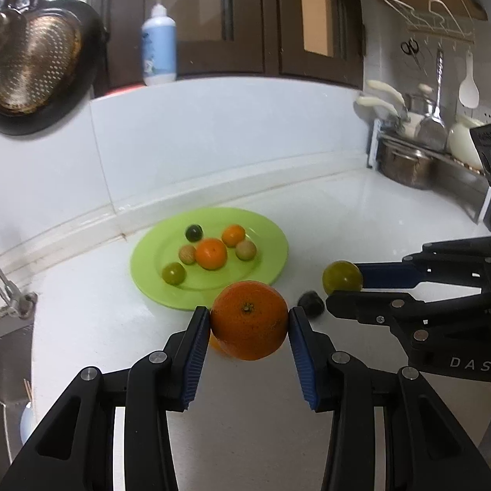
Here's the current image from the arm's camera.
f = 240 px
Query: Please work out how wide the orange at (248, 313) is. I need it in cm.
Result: Around 3.8cm, I'd say.
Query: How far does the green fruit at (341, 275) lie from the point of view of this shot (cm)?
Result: About 14.5cm from the camera.
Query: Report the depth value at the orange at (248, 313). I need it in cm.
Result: I'd estimate 10.6cm.
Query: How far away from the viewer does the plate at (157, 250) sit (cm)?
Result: I'd estimate 33.1cm.
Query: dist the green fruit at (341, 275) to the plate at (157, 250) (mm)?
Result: About 268mm.
